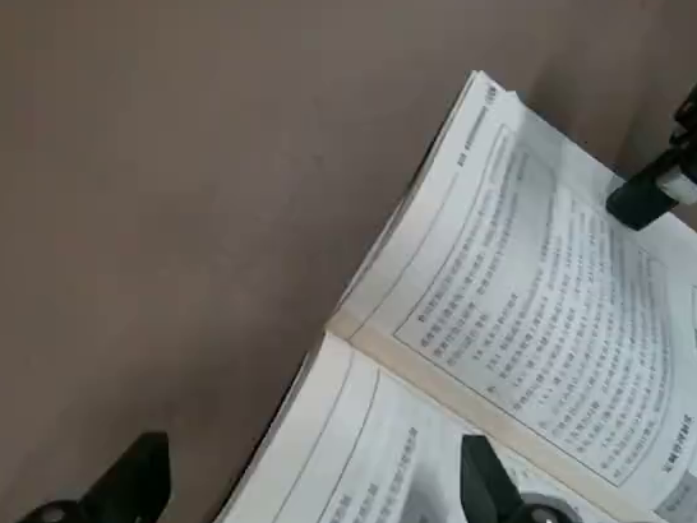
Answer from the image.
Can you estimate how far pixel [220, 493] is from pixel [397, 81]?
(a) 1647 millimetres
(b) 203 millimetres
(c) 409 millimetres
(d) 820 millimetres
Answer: b
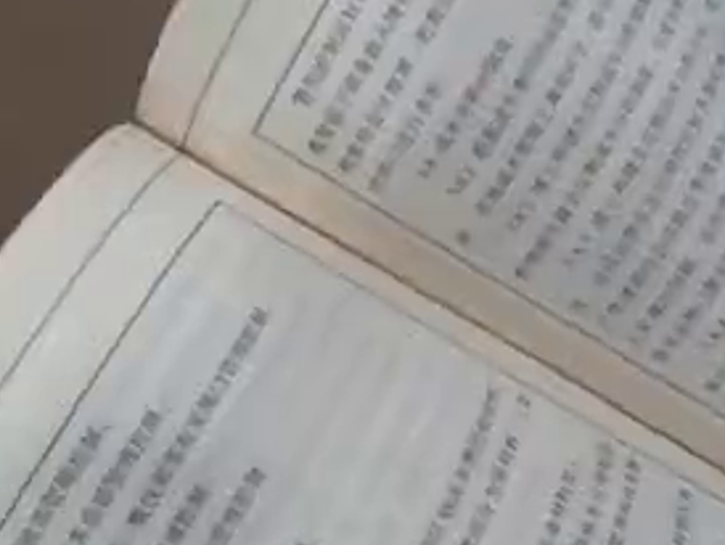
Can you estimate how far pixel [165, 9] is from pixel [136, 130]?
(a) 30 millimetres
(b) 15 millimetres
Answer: a
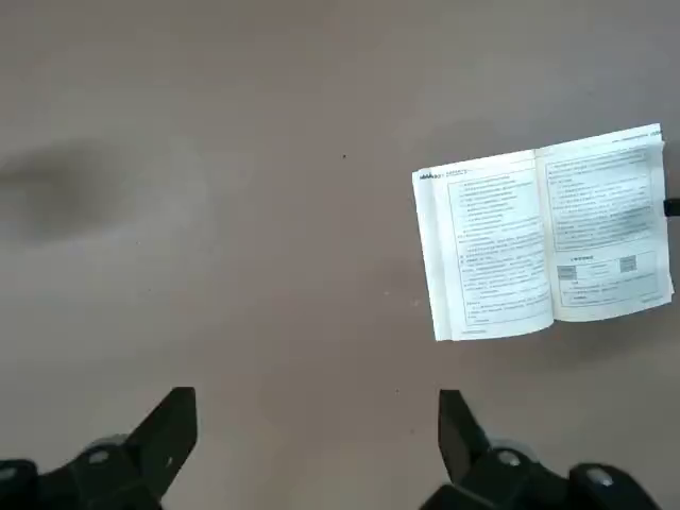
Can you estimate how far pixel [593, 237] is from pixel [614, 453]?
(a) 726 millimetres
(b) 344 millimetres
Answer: b
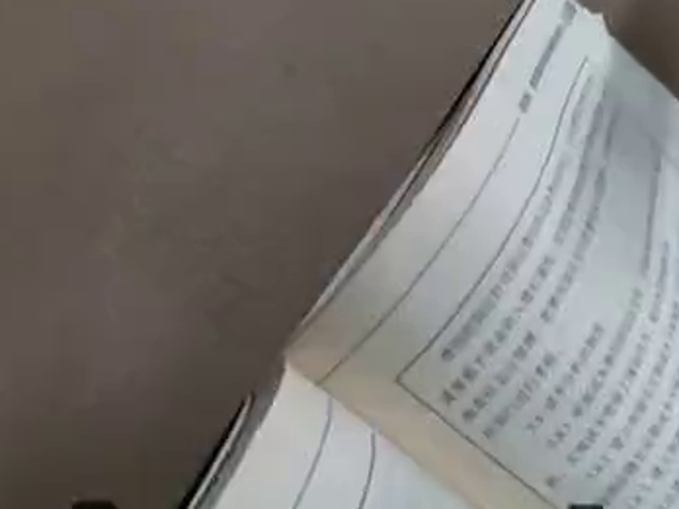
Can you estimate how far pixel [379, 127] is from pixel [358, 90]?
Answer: 12 millimetres
